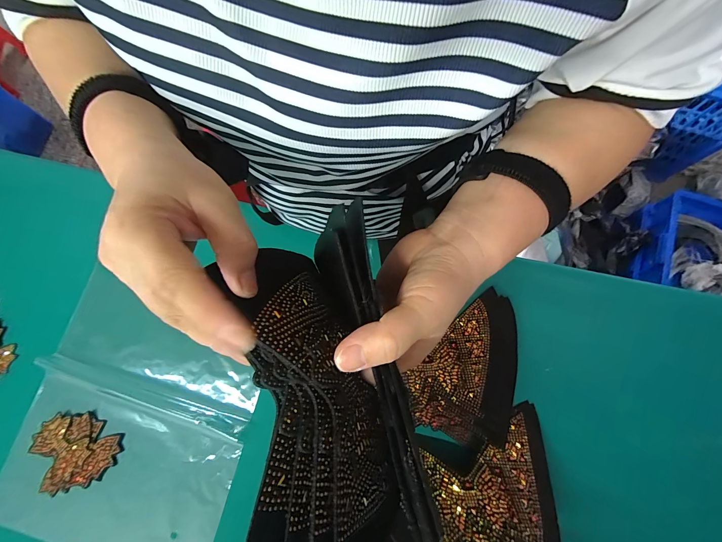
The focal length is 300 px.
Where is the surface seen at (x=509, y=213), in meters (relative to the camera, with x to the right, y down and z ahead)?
(0.093, -0.036, 0.191)

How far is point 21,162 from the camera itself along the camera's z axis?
25.52 inches

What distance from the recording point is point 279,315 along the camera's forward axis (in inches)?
7.08

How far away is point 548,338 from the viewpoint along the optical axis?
1.939ft

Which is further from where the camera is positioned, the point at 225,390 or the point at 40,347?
the point at 40,347

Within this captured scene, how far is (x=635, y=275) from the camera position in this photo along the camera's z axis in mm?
1031

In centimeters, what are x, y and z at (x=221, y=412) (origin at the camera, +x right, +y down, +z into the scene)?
(-18.3, 18.6, 39.9)

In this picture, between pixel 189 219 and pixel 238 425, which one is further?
pixel 238 425

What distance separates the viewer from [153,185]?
146 mm

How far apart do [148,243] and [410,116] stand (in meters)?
0.152

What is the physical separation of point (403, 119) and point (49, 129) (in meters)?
1.812

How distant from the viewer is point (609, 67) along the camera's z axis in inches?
6.56

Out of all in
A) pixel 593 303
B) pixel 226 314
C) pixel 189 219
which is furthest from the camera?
pixel 593 303

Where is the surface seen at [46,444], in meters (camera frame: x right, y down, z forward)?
(-0.407, 0.225, 0.393)

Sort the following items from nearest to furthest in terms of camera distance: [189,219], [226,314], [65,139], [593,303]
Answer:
[226,314] → [189,219] → [593,303] → [65,139]

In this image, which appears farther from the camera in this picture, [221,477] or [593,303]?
[593,303]

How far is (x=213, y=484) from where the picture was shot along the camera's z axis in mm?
382

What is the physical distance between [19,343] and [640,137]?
0.756m

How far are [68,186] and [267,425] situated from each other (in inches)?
31.66

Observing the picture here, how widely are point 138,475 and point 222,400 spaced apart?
132 millimetres

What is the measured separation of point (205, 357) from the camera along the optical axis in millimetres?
413

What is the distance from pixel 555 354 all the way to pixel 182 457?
0.626 m

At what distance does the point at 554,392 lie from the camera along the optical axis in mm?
538
